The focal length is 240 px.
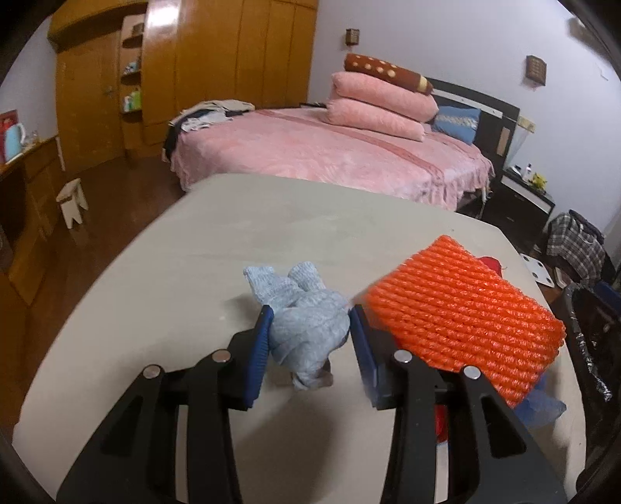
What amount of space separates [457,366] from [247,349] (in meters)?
0.128

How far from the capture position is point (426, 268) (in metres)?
0.175

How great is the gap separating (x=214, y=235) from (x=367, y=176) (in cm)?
48.3

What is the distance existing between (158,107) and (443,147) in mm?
2860

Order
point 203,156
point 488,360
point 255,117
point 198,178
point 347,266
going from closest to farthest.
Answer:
point 488,360 → point 347,266 → point 203,156 → point 198,178 → point 255,117

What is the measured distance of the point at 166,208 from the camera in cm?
134.3

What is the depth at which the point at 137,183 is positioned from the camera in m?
1.613

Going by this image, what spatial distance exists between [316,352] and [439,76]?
2.618m

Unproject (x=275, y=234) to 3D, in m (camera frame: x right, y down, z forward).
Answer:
(-0.043, -0.024, 0.276)

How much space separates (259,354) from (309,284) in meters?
0.061

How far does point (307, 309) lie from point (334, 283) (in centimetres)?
11.2

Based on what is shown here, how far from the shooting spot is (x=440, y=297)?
0.156 meters

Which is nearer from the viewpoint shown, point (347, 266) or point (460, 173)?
point (347, 266)

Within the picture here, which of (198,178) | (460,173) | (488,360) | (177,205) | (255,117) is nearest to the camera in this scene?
(488,360)

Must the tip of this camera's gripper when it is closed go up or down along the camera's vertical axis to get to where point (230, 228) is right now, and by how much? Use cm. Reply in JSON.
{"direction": "up", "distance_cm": 6.7}

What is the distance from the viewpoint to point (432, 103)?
1065 mm

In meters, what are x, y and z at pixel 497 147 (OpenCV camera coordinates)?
(1.576, -0.915, 1.414)

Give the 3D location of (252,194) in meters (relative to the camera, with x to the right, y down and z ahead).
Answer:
(-0.092, -0.092, 0.349)

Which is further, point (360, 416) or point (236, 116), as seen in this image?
point (236, 116)

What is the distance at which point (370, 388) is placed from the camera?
7.0 centimetres

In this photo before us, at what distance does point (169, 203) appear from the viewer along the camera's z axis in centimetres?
139.8

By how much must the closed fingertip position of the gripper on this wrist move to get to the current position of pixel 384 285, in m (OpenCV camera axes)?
(0.057, -0.010, 0.052)

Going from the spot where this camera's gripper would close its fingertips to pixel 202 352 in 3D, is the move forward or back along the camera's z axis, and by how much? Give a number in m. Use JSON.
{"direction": "forward", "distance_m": 0.023}

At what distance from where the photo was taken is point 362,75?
3.424 ft

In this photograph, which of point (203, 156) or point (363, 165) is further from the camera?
point (203, 156)

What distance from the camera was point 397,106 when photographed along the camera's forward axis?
1.102m

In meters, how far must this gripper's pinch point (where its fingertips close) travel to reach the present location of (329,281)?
0.097
